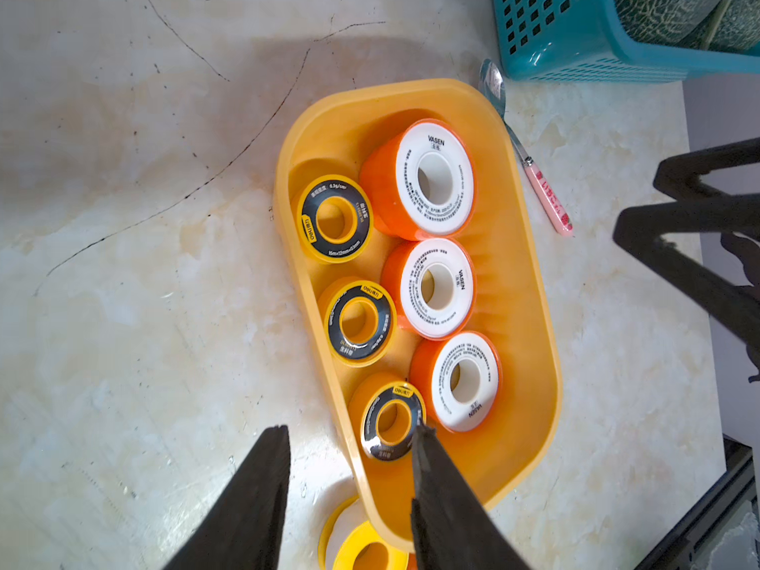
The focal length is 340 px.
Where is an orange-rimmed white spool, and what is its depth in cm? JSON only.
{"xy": [414, 191], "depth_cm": 20.0}
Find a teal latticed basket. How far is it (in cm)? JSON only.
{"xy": [564, 39], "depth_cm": 24.8}
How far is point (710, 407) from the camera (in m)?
0.46
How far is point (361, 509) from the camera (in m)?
0.23
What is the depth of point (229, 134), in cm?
20.7
